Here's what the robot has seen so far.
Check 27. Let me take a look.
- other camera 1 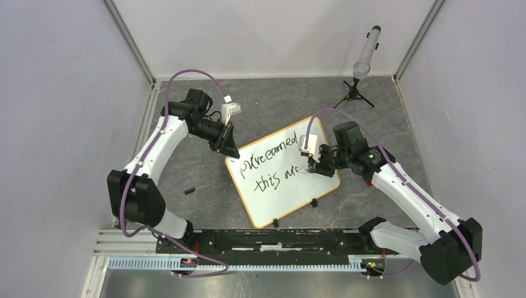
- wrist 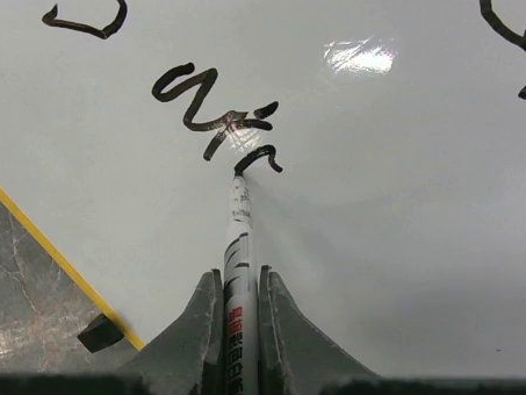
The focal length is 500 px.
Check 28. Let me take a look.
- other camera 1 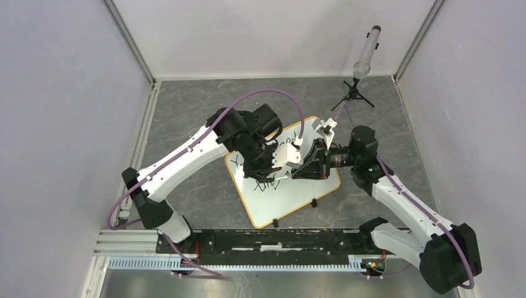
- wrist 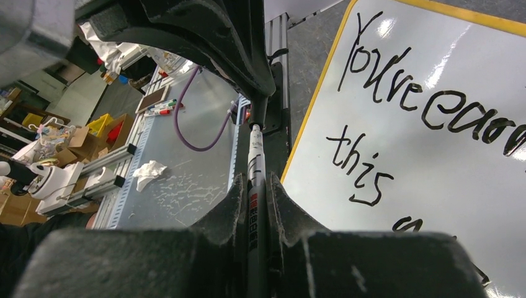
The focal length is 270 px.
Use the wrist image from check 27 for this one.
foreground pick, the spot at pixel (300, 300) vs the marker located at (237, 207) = marker located at (237, 207)
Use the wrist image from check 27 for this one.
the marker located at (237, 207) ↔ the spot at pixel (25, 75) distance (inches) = 4.5
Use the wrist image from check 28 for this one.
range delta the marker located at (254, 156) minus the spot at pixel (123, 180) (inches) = -22.6
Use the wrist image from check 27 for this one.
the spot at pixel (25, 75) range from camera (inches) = 8.3
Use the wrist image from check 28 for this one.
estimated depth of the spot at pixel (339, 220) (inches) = 11.2
